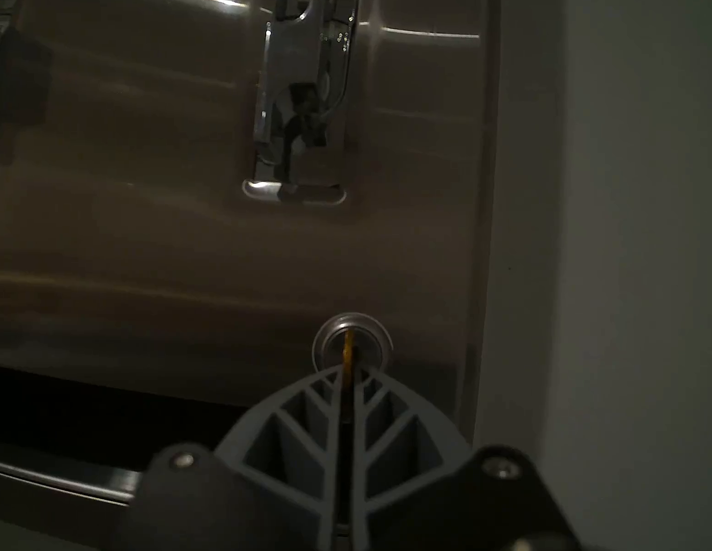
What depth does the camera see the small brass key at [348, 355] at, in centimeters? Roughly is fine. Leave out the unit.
12

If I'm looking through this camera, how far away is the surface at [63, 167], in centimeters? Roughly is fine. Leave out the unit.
13

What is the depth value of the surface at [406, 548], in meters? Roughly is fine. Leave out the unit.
0.06

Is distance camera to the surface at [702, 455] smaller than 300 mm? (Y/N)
Y

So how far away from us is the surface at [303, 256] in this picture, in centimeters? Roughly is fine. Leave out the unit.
13

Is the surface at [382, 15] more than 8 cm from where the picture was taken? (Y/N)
Y

